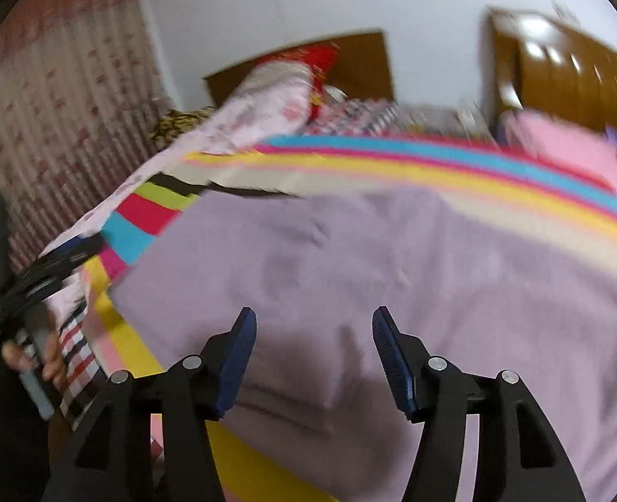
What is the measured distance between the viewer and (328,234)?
0.892 feet

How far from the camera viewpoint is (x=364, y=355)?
0.166 metres

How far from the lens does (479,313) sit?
0.553 ft

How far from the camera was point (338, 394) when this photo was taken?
148 mm

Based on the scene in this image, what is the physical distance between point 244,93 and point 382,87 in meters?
0.840

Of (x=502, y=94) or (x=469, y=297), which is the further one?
(x=502, y=94)

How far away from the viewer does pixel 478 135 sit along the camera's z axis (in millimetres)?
885

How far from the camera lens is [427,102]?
1.250 meters

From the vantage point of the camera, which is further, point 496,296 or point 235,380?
point 496,296

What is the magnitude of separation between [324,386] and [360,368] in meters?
0.027

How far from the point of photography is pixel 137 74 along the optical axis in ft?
5.000

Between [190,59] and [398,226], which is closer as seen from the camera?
[398,226]

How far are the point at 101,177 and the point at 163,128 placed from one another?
0.675m

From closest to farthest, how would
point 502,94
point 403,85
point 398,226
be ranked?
point 398,226
point 502,94
point 403,85

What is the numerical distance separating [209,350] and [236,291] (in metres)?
0.152

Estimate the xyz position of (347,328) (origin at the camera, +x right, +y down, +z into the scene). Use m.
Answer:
(0.029, 0.058, 0.187)

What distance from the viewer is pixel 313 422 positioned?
13.6cm

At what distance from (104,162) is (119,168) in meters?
0.161

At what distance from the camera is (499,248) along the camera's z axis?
20.4cm

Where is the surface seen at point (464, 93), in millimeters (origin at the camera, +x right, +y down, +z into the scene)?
(899, -916, 1087)

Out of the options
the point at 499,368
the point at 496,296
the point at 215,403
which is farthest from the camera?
the point at 496,296

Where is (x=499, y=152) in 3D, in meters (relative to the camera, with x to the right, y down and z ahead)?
(0.332, -0.173, 0.336)

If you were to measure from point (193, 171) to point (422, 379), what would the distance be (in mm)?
582
